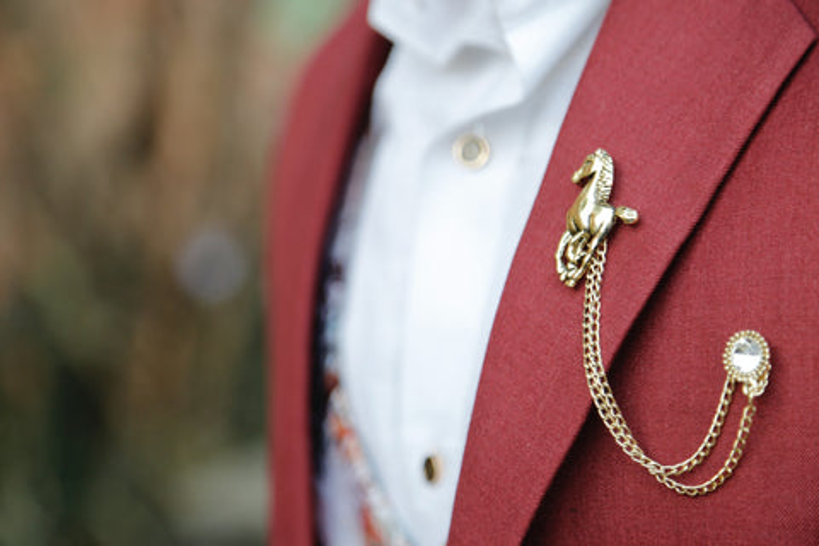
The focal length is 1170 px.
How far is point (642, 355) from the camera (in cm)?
38.8
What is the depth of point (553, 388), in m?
0.39
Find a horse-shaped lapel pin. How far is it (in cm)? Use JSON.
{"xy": [589, 217], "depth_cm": 38.5}
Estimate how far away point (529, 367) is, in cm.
39.7
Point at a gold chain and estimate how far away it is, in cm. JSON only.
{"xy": [620, 420], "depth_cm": 38.4}
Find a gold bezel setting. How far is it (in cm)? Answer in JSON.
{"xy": [741, 371], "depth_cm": 37.0}
